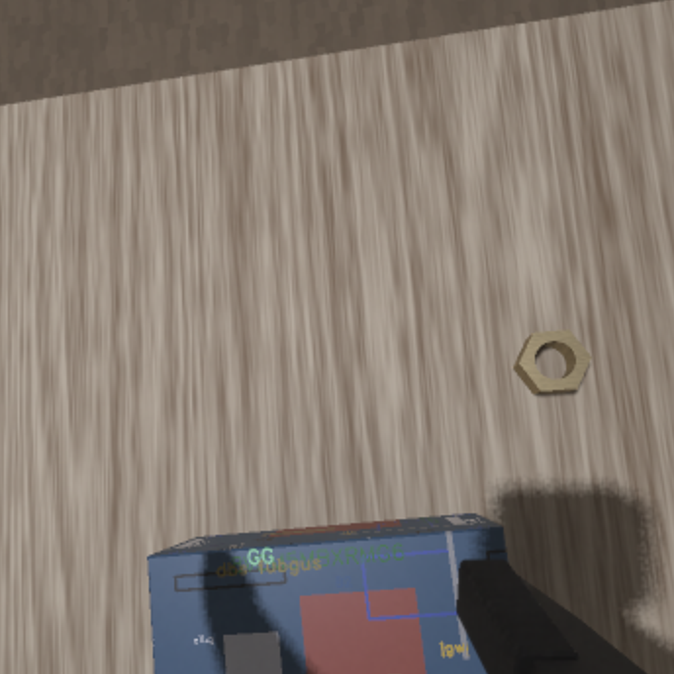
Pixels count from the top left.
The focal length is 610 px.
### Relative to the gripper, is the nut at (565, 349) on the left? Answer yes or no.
No

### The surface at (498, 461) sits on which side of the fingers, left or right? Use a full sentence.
The surface at (498, 461) is positioned to the gripper's right.

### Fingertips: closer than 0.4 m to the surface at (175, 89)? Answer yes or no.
Yes

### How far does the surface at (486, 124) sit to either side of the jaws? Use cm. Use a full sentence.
With respect to the gripper tips, the lateral displacement of the surface at (486, 124) is 11.1 cm to the right.

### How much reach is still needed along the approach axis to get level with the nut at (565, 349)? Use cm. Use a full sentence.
The axial distance from the jaws to the nut at (565, 349) is 15.5 cm.

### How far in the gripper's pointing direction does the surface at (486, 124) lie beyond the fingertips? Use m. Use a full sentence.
The surface at (486, 124) lies ahead of the gripper tips, along the gripper axis, by 0.203 m.

